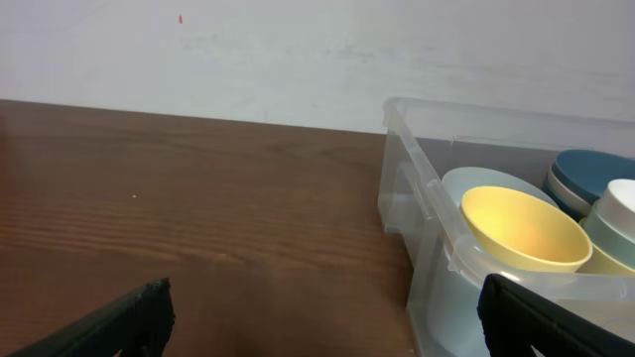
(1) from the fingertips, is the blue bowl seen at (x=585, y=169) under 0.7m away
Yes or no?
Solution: yes
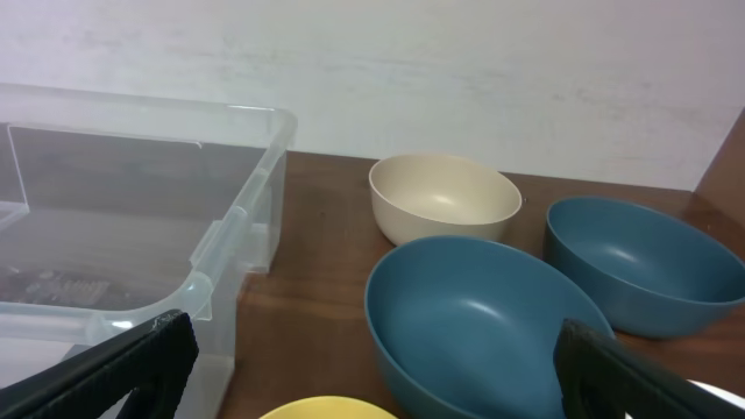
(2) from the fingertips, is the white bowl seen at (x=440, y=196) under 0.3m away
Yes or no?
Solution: no
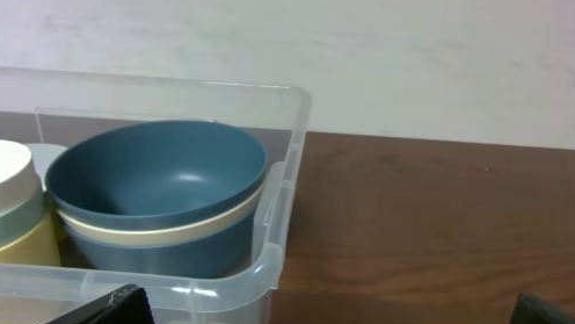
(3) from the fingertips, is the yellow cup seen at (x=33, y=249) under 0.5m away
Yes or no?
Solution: yes
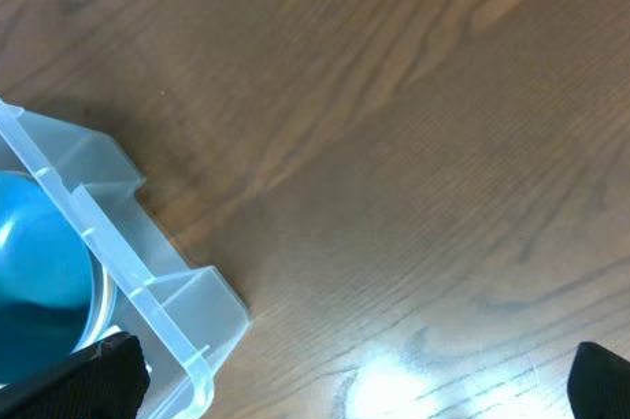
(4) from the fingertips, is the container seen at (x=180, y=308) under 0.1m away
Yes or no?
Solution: no
